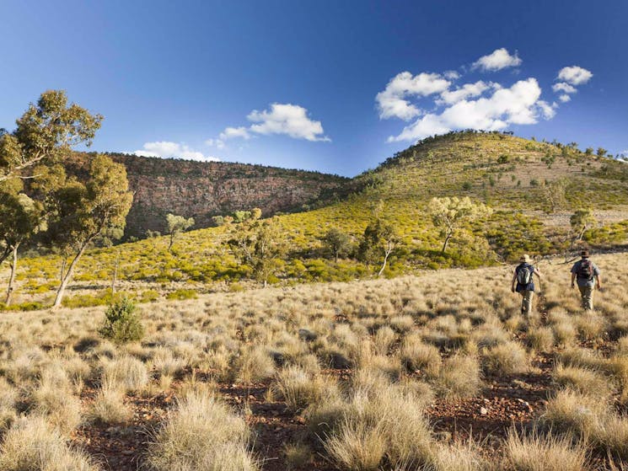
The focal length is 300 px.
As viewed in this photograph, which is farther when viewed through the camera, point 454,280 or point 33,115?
point 454,280

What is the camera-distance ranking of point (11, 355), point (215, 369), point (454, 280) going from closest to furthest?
point (215, 369)
point (11, 355)
point (454, 280)

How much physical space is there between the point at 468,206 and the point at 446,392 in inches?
1450

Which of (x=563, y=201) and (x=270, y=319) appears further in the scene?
(x=563, y=201)

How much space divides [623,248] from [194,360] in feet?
138

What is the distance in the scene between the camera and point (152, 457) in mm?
3354

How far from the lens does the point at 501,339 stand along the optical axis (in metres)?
6.68

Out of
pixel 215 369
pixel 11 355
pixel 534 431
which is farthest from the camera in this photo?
pixel 11 355

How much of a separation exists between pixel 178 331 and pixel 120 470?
7.10 meters

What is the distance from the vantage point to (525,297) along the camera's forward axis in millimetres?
9172

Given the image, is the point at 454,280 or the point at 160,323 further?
the point at 454,280

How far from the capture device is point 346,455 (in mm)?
3068

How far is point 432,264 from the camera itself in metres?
33.1

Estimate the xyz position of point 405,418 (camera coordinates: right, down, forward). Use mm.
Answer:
(1062, 2134, 3492)

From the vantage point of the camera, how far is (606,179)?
211 ft

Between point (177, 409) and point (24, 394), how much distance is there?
3052 mm

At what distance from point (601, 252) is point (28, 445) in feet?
143

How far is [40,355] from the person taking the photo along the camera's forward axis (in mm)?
7492

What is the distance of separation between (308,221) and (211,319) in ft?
167

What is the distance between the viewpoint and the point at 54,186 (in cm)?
1593

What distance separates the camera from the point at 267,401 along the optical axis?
490 cm

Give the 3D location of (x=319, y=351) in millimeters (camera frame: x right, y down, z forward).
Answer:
(121, 2780, 7152)

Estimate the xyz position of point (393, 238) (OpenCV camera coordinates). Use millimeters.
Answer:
(8719, 371, 32938)
